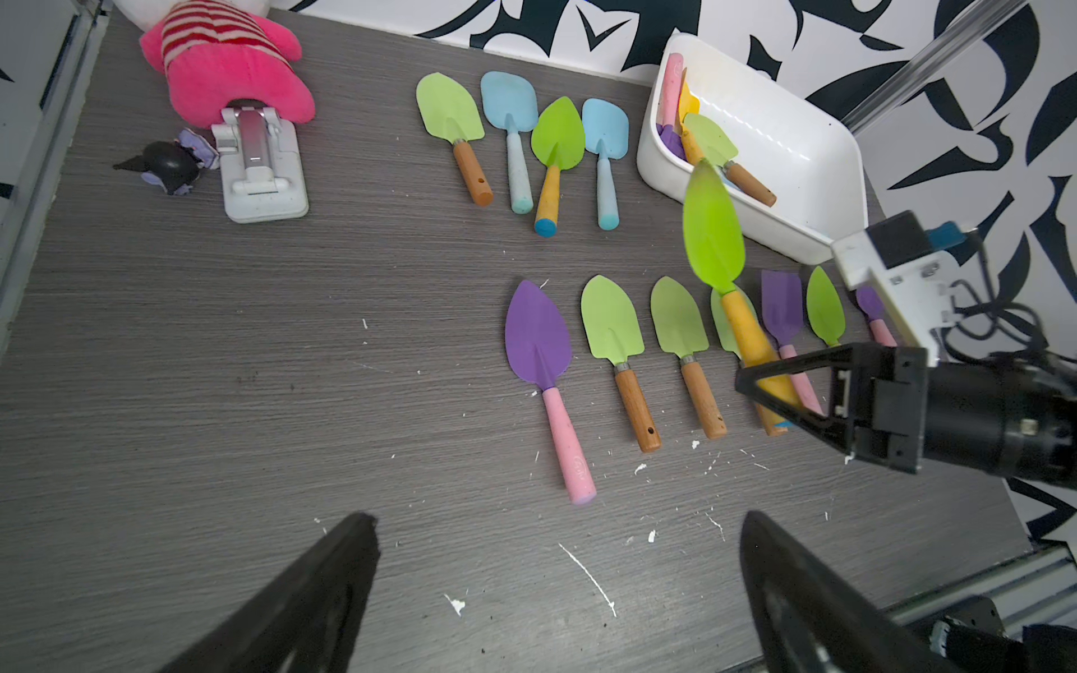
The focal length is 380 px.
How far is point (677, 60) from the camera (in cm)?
53.9
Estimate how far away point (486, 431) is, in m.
0.36
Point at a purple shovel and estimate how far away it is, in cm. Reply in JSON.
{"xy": [783, 295], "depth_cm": 51.5}
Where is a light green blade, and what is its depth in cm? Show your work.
Location: (611, 323)
Edge pixels: (598, 275), (621, 362)
Size in the image = sqrt((621 - 598)^2 + (362 - 275)^2) = 90 px
True size: about 10.1 cm
Distance from the camera = focal length * true size / size in the image = 380 * 10.1 / 90 = 42.6 cm
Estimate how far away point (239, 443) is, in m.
0.30
